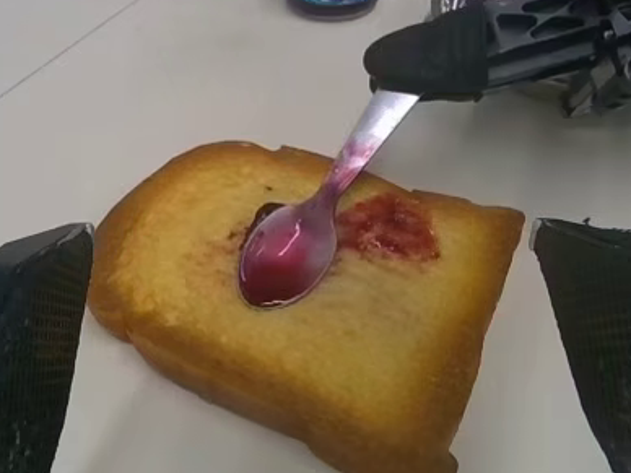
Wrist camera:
Pixel <181, 199> is at a depth of 24 cm.
A straight line from pixel <628, 156> to pixel <111, 381> would be 24 cm long.
Depth comparison of pixel <628, 156> and pixel <288, 319>: the farther is pixel <628, 156>.
Of the two, pixel <52, 119> and pixel <111, 381>, the one nearest the camera is pixel <111, 381>.
Pixel <100, 369> is at a depth of 21 cm.
Seen from the camera, pixel <160, 309> lies at a depth of 20 cm.
Pixel <288, 319> and pixel <52, 119> sit about 18 cm from each other.
